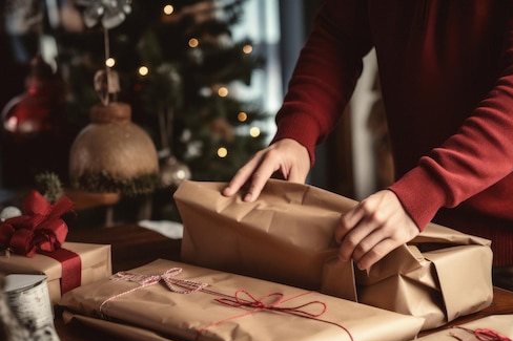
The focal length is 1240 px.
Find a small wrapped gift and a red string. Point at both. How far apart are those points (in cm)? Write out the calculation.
Small wrapped gift: at (237, 322), depth: about 135.2 cm
Red string: at (229, 301), depth: about 143.1 cm
Gap across the image: about 2.3 cm
Depth gap = 143.1 - 135.2 = 7.9 cm
Straight-line distance = sqrt(gap across the image^2 + depth gap^2) = sqrt(2.3^2 + 7.9^2) = 8.2 cm
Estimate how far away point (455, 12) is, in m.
1.708
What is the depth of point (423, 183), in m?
1.512
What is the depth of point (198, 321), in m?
1.366
